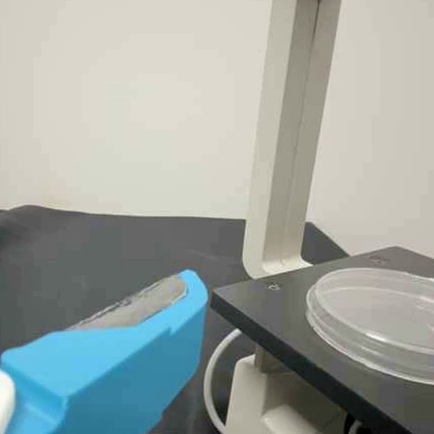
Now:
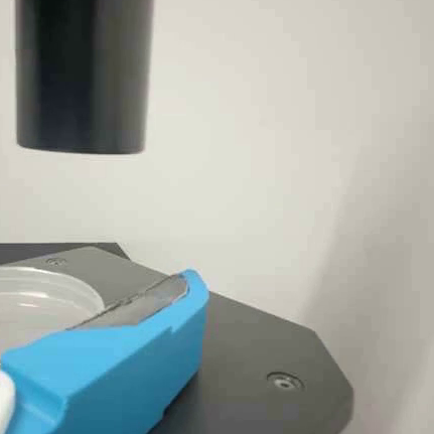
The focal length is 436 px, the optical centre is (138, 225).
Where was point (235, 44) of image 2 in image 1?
out of view
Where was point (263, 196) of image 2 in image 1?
out of view
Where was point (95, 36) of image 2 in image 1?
out of view
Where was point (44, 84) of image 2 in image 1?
out of view
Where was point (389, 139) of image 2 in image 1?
out of view
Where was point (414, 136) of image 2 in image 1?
out of view
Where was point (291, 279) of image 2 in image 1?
out of view
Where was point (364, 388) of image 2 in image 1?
out of view
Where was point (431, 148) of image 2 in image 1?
out of view
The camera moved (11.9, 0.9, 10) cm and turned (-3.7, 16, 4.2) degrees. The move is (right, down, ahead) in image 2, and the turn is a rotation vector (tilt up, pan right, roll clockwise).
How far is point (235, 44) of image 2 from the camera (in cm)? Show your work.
In image 1: out of view, so can't triangulate
Depth ≈ 57.7 cm
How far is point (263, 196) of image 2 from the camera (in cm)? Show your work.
In image 1: out of view, so can't triangulate
Depth ≈ 56.3 cm
